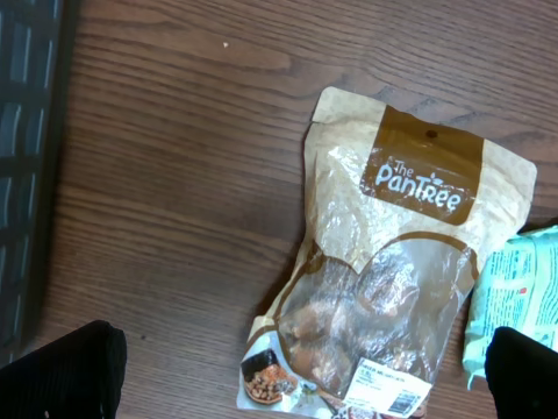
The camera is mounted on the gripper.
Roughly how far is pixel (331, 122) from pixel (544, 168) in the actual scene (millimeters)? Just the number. 159
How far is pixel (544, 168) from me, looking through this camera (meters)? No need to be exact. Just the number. 0.26
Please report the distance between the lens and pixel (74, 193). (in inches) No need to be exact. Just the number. 10
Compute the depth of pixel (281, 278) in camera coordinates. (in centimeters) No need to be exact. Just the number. 27
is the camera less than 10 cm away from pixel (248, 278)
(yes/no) No
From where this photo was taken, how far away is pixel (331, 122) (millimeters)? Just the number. 253
